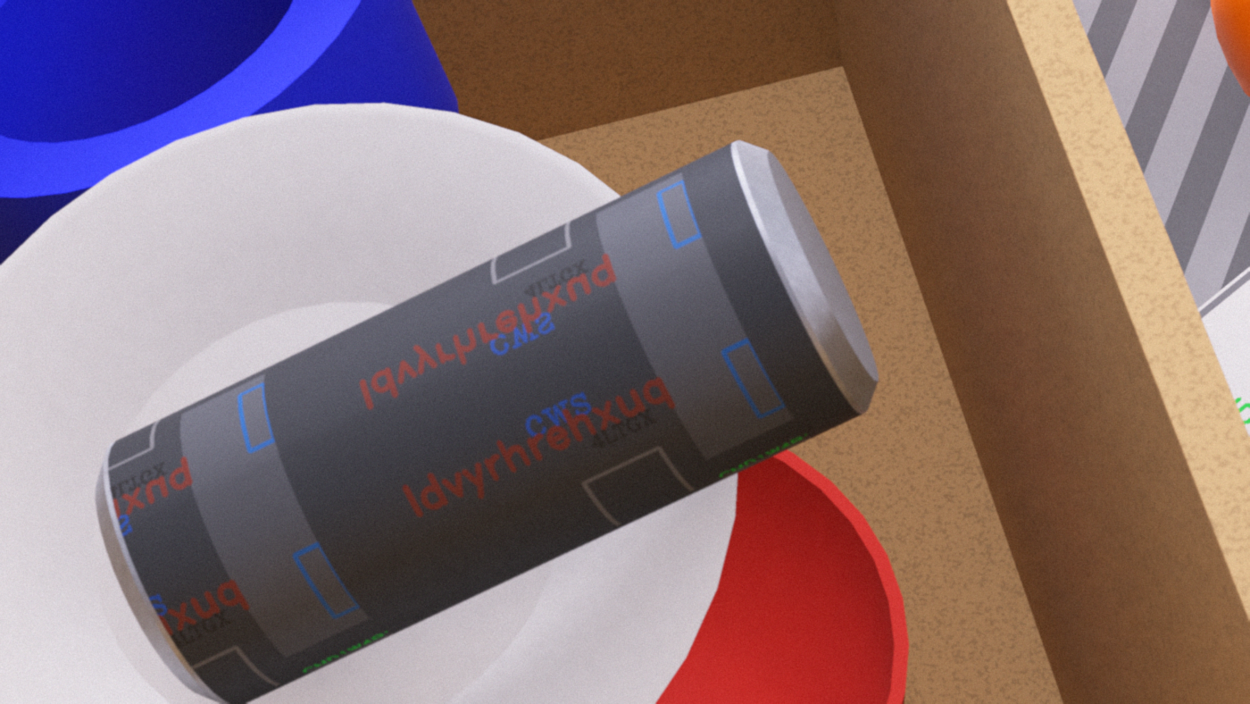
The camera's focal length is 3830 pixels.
Distance, the surface at (517, 288) to the surface at (417, 2)? [meters] Roughly is fine. -> approx. 0.27 metres
0.3 metres — is the can at (484, 427) closer than that to the camera? Write 1 for yes and 0 for no. -> 0
From the camera's point of view, which is nearer: the surface at (715, 280) or the surface at (417, 2)? -> the surface at (715, 280)
Tell me the distance between the camera and the surface at (451, 367). [meters] Roughly is fine. -> approx. 0.66 metres
What's the depth of the surface at (723, 570) in this frame? [meters] Roughly is fine. -> approx. 0.85 metres
From where this photo was taken, how far away is the surface at (1216, 334)? [meters] Roughly is fine. -> approx. 0.87 metres
